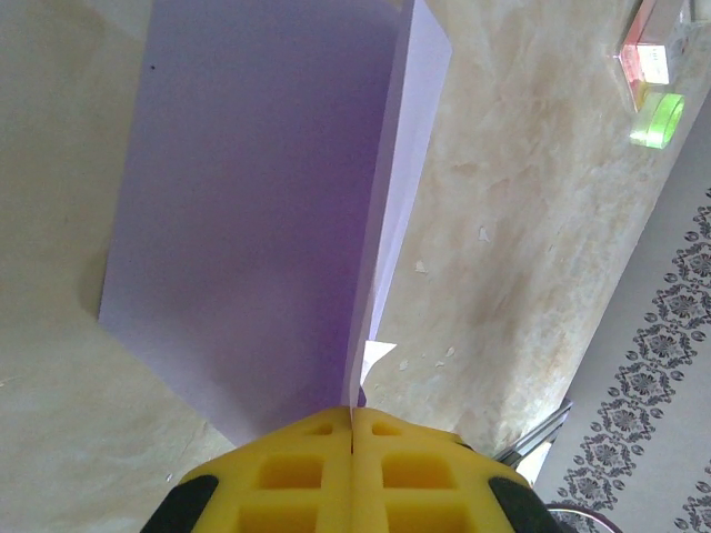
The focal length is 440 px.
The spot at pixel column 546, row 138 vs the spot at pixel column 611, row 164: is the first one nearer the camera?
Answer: Yes
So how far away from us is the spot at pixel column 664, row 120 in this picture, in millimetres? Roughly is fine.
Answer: 373
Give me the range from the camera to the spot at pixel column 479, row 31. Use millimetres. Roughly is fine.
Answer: 160
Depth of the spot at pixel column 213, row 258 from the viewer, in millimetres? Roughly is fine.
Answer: 114
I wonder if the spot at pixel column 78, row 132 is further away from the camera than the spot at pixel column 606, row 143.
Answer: No
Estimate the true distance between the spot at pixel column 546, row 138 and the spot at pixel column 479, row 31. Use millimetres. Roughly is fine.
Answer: 98
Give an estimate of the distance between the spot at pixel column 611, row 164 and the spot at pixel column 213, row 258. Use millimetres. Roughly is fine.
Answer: 342
